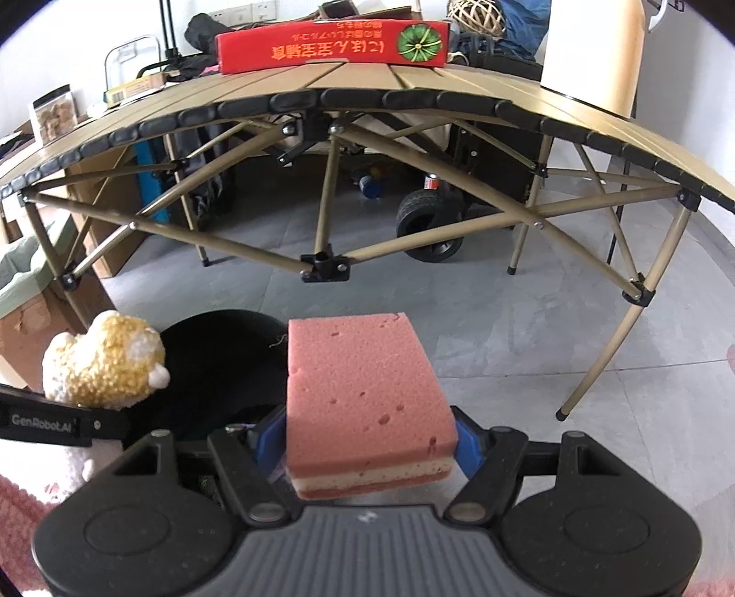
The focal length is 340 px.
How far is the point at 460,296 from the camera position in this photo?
0.78 meters

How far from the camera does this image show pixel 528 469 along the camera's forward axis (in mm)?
84

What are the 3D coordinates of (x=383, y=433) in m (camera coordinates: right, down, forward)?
(0.005, 0.036, 0.117)

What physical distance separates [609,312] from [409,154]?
811 millimetres

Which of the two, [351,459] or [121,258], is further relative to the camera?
[121,258]

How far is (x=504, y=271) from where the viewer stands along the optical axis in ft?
2.79

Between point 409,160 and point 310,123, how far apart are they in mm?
84

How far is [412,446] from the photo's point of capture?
11.3 cm

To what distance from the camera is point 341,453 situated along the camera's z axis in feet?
0.36

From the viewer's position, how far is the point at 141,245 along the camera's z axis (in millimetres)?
948

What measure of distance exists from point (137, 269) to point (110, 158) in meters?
0.36

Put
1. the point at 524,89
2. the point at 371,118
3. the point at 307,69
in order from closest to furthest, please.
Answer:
the point at 524,89, the point at 307,69, the point at 371,118

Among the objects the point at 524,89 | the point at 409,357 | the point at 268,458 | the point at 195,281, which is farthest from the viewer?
the point at 195,281

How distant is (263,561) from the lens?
1.68 inches

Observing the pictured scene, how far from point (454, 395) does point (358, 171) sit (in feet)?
2.98

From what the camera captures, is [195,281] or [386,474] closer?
[386,474]

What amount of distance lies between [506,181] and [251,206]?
0.83 m

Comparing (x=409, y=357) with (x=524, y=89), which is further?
(x=524, y=89)

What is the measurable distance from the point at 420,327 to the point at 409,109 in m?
0.58

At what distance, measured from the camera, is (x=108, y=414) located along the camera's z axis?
15.2cm

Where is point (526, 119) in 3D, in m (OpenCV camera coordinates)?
(0.087, -0.117, 0.147)

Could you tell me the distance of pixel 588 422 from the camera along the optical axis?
549 millimetres

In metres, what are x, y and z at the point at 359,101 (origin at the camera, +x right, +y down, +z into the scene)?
(-0.005, -0.121, 0.150)
